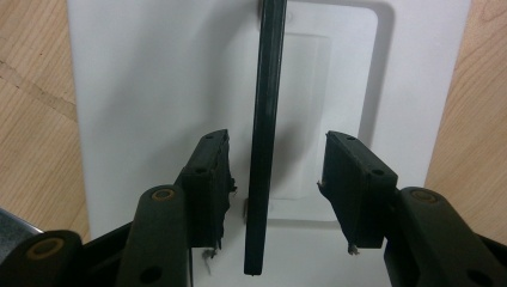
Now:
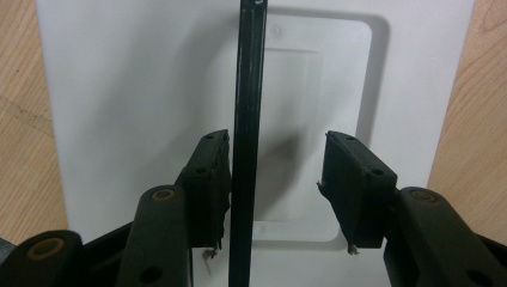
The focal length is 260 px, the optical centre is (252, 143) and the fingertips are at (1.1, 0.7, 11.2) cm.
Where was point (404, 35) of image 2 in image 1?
[408, 21]
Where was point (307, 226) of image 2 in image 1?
[311, 206]
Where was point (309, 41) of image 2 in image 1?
[319, 26]
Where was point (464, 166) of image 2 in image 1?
[464, 153]
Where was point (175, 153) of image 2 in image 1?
[185, 143]
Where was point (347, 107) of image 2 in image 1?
[353, 93]
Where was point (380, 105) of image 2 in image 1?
[384, 92]
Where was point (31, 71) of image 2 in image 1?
[54, 54]
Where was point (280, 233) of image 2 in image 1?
[285, 213]
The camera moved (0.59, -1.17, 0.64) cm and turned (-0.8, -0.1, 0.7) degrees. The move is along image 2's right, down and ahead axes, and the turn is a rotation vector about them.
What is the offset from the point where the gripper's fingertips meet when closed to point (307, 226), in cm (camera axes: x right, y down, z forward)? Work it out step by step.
Same point in image 1: (311, 206)
Lens distortion: small
Corrected for the turn = (311, 206) rotated by (0.8, 0.1, -0.7) degrees = (312, 201)
Parallax in y = 201 - 226 = -25 px
Pixels from centre = 201 - 143 = 58 px
Depth = (focal length · move down - pixels from centre · move ahead) / parallax = (260 · (-1.17) - 58 · 0.64) / (-25) = (-304.2 - 37.12) / (-25) = -341.32 / (-25) = 13.7 cm
Right of the camera = (x - centre x) · depth / focal length = (307 - 252) · 13.7 / 260 = 2.9 cm
Down from the camera = (y - centre y) · depth / focal length = (226 - 143) · 13.7 / 260 = 4.4 cm
From the fingertips = (right, down, depth) - fingertips = (2.9, 4.4, 13.7) - (1.1, 0.7, 11.2) = (1.8, 3.7, 2.5) cm
Between the fingers? no
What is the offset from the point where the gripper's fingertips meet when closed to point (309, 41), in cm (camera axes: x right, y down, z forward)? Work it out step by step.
Same point in image 1: (319, 26)
Lens distortion: small
Corrected for the turn = (319, 26) rotated by (0.8, 0.1, -0.7) degrees = (318, 21)
Parallax in y = 21 - 41 = -20 px
Pixels from centre = 21 - 143 = -122 px
Depth = (focal length · move down - pixels from centre · move ahead) / parallax = (260 · (-1.17) - (-122) · 0.64) / (-20) = (-304.2 - (-78.08)) / (-20) = -226.12 / (-20) = 11.3 cm
Right of the camera = (x - centre x) · depth / focal length = (309 - 252) · 11.3 / 260 = 2.5 cm
Down from the camera = (y - centre y) · depth / focal length = (41 - 143) · 11.3 / 260 = -4.4 cm
From the fingertips = (right, down, depth) - fingertips = (2.5, -4.4, 11.3) - (1.1, 0.7, 11.2) = (1.4, -5.1, 0.1) cm
Between the fingers? no
